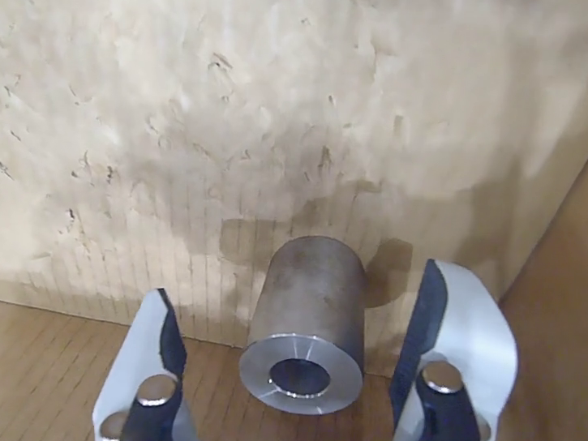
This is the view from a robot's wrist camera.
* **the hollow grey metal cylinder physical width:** 3.7 cm
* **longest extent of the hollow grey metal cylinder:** 6.4 cm
